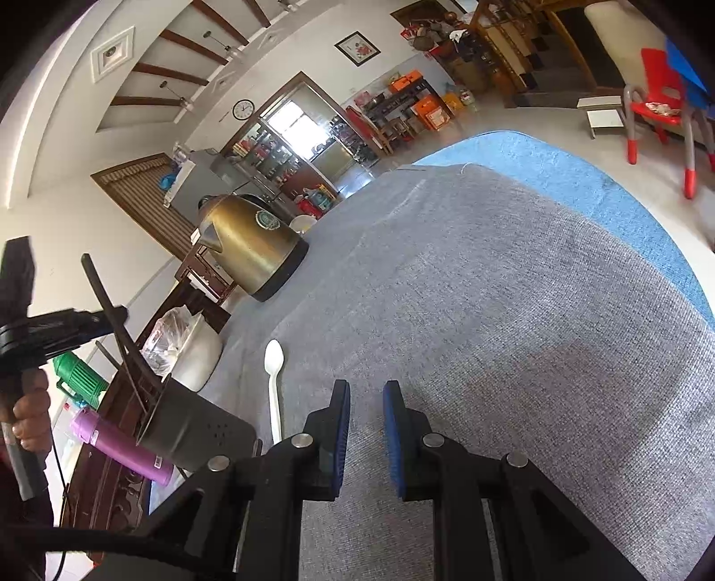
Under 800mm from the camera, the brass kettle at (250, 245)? Yep.
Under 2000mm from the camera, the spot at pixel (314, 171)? Nope.
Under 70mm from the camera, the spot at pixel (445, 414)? Nope.
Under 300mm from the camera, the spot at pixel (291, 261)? Nope.
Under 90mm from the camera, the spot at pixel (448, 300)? Nope.
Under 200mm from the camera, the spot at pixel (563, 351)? Yep.
